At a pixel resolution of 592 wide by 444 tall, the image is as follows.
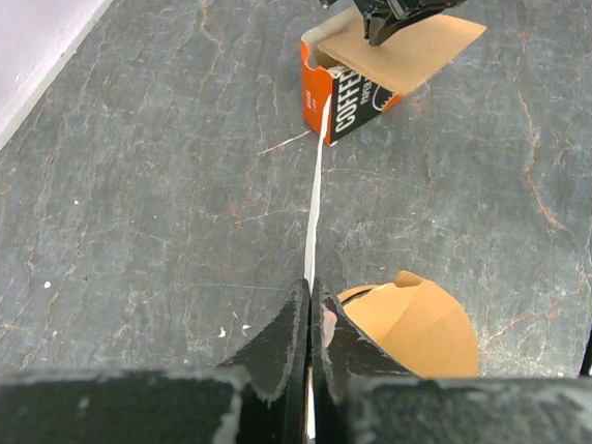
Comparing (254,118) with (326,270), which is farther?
(254,118)

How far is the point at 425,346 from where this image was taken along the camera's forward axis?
300mm

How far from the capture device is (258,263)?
49.3 cm

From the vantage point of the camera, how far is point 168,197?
525mm

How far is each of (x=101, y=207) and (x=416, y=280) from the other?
0.385m

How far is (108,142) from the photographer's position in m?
0.553

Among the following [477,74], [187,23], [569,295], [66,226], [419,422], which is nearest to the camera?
[419,422]

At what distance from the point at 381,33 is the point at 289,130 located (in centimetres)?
18.7

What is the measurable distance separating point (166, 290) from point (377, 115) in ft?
1.046

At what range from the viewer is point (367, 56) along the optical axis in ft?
1.335

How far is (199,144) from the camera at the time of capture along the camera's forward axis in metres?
0.545

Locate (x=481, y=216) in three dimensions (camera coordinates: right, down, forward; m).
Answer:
(0.210, -0.006, 0.495)

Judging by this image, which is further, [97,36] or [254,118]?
[97,36]

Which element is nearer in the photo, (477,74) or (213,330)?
(213,330)

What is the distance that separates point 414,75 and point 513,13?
0.299 meters

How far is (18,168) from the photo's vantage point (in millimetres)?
549

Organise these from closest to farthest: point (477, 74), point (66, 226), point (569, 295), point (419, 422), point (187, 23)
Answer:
point (419, 422)
point (569, 295)
point (66, 226)
point (477, 74)
point (187, 23)

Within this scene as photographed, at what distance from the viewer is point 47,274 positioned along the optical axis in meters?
0.503

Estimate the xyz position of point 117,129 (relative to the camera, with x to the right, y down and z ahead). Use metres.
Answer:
(-0.218, -0.112, 0.558)

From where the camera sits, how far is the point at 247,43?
59.0 centimetres

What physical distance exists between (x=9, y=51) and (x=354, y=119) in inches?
16.48

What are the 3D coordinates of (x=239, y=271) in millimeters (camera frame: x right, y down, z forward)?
(-61, 54, 491)

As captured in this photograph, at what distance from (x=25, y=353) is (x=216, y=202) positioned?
255 millimetres
